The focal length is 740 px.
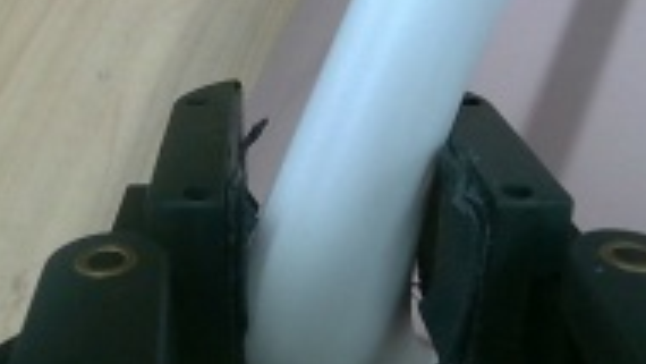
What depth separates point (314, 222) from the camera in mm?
96

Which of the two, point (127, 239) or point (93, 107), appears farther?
point (93, 107)

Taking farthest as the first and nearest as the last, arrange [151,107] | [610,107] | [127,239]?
1. [151,107]
2. [610,107]
3. [127,239]

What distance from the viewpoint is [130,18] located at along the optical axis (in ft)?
1.144

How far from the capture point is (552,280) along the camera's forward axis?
85mm

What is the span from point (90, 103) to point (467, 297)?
0.943 ft

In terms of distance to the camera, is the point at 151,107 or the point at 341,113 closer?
the point at 341,113

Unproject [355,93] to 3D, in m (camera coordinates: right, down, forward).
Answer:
(0.004, -0.011, 0.096)

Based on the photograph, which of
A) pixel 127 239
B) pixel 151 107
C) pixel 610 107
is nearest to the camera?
pixel 127 239

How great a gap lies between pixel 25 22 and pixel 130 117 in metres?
0.074

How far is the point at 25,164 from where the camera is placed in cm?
33.7

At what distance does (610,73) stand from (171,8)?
0.206 meters

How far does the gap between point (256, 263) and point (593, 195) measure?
155 mm

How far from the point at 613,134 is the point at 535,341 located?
0.157 meters

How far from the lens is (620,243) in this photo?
8.2 cm

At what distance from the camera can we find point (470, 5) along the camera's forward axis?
96 millimetres

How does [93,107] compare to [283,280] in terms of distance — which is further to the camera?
[93,107]

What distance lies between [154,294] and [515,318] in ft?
0.136

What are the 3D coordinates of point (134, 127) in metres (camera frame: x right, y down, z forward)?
(-0.088, -0.025, 0.338)

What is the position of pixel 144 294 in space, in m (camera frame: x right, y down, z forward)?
(-0.018, 0.011, 0.073)

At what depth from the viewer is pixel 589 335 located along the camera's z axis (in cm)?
7.3

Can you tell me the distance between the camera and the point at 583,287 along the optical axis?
7.6cm

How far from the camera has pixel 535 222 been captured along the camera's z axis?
83mm
